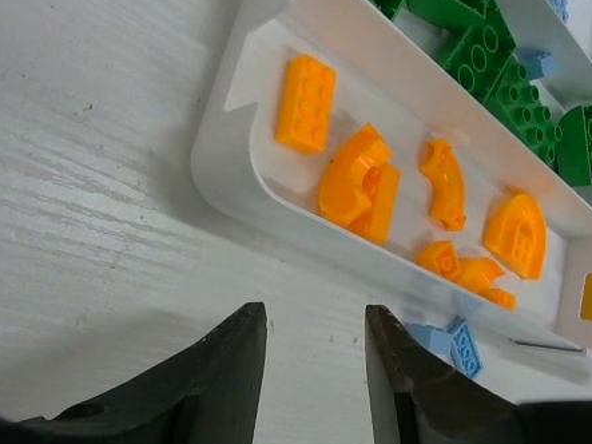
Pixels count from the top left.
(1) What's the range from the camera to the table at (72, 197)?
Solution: 154 mm
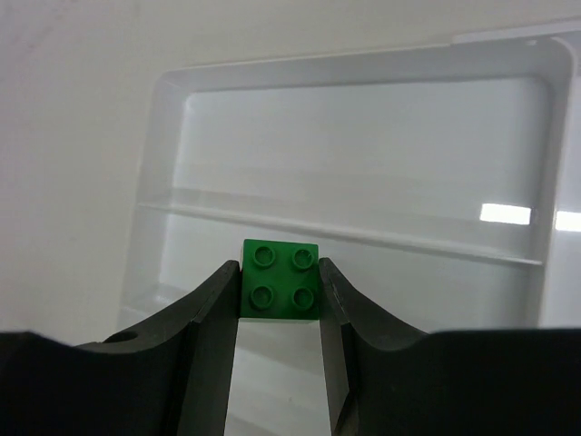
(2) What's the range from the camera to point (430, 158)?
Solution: 211 mm
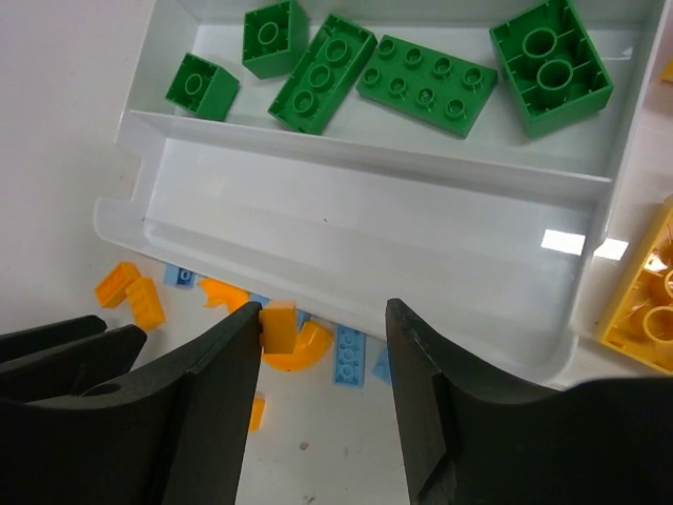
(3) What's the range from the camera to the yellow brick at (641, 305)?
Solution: 151 mm
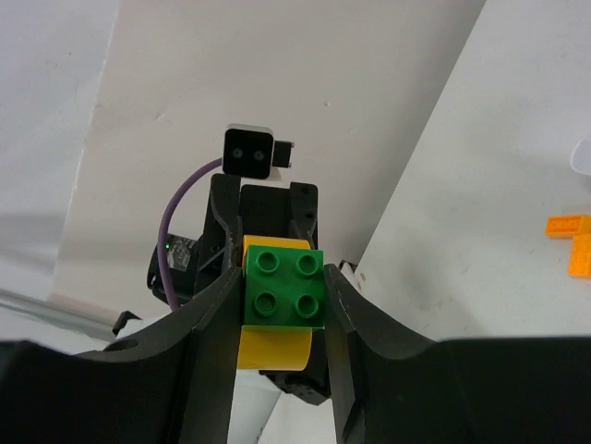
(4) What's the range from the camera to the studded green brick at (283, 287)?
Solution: 142 mm
